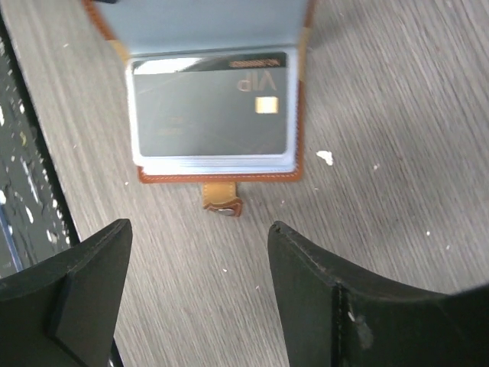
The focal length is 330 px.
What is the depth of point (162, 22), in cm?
16.2
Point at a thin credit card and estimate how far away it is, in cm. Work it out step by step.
Position in the image: (211, 99)
Opposite edges: (135, 108), (285, 103)
Apparent span = √((285 - 135)² + (108 - 103)²) = 150 px
True span ≈ 8.6 cm
Depth = focal length × true span / apparent span = 330 × 8.6 / 150 = 18.9 cm
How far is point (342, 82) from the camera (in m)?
0.186
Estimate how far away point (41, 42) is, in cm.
25.6
